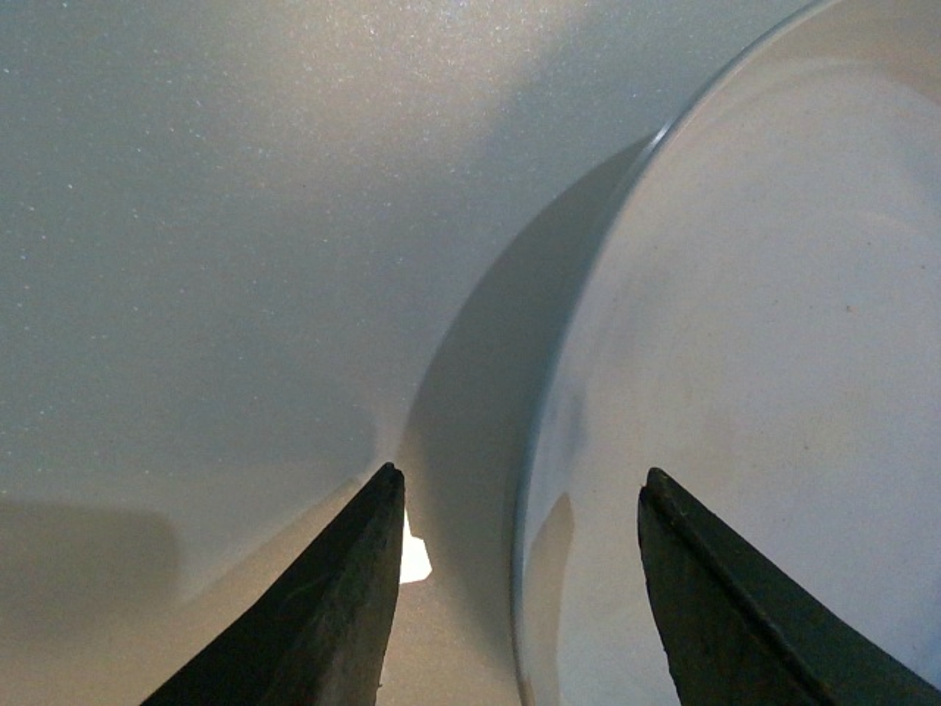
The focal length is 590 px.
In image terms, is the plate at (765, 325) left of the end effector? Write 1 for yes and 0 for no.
0
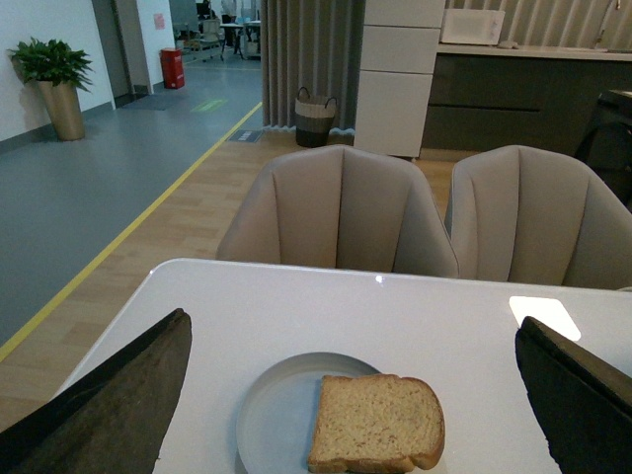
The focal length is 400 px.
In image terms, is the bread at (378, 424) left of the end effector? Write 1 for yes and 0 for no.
0
